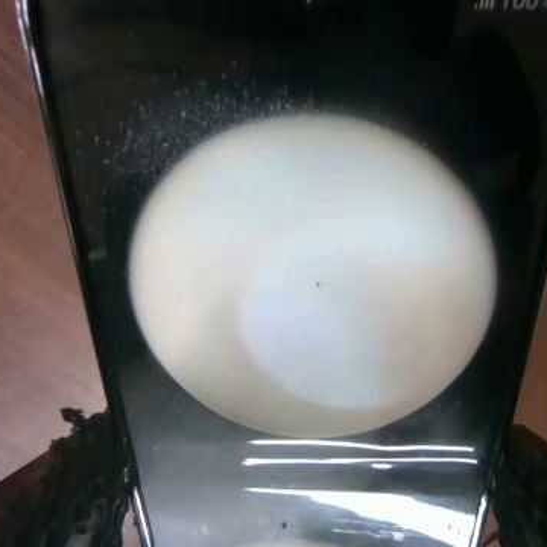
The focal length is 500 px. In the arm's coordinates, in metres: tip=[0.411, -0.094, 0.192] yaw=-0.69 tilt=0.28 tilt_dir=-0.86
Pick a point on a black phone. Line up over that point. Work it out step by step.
Black phone: at (465, 73)
Going straight down, the gripper lands at: (315, 448)
Offset right in the picture ~ 0.019 m
Offset up in the picture ~ 0.069 m
Picture right, in the arm's axes = (cos(yaw), sin(yaw)) = (cos(-0.69), sin(-0.69)) = (0.771, -0.637)
Picture up, in the arm's axes = (-sin(yaw), cos(yaw)) = (0.637, 0.771)
Move = offset right * picture right + offset up * picture up = 0.019 * (0.771, -0.637) + 0.069 * (0.637, 0.771) = (0.059, 0.041) m
Target = tip + move = (0.411, -0.094) + (0.059, 0.041) = (0.470, -0.053) m
Length of the move = sqrt(0.059**2 + 0.041**2) = 0.072 m
Lined up already (within 0.02 m)? 0.072 >= 0.02, so no
